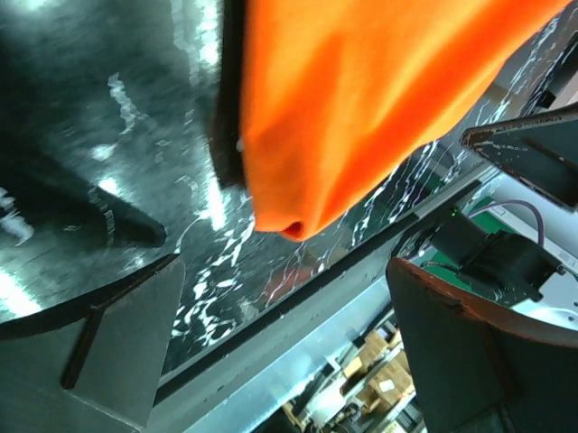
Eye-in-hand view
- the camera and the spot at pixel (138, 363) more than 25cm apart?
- No.
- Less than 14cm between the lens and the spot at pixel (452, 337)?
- Yes.
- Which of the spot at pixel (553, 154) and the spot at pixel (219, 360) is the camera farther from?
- The spot at pixel (219, 360).
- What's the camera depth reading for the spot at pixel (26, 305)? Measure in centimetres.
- ~12.3cm.
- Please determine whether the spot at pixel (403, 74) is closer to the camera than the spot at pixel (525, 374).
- No.
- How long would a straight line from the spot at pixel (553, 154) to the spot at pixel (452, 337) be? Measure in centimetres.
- ~19.6cm.
